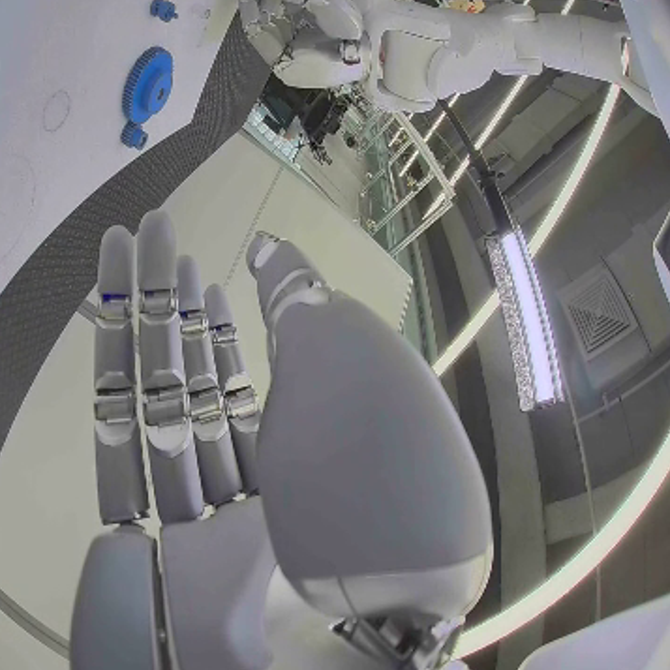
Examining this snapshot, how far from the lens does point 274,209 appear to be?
3.563 ft

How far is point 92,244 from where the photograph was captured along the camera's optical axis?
0.194 meters

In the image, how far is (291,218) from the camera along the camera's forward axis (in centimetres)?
112.8

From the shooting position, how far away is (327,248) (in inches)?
48.14

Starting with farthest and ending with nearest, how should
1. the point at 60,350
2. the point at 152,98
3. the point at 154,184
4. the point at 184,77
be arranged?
1. the point at 60,350
2. the point at 154,184
3. the point at 184,77
4. the point at 152,98

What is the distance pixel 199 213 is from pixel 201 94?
0.793 m

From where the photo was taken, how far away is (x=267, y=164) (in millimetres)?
1051

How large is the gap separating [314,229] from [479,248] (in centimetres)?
200.6

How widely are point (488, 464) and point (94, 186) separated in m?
2.338

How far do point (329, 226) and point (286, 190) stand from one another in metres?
0.253

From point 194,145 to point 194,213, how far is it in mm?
680

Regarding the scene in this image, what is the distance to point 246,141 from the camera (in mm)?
994

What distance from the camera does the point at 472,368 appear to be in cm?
209.9

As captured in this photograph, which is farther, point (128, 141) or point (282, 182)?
point (282, 182)

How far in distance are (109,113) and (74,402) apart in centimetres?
104.9

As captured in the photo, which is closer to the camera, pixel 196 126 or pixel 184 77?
pixel 184 77

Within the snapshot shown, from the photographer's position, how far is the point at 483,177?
63.3cm

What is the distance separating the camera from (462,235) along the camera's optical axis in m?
2.554

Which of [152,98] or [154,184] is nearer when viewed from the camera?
[152,98]

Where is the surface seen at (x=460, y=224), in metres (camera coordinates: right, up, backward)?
(1.432, 0.978, -2.606)

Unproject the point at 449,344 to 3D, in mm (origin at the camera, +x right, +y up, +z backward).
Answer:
(1103, -68, -2339)

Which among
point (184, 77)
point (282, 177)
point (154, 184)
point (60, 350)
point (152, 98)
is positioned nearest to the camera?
point (152, 98)

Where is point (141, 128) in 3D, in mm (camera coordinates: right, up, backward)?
(-171, 159, -160)
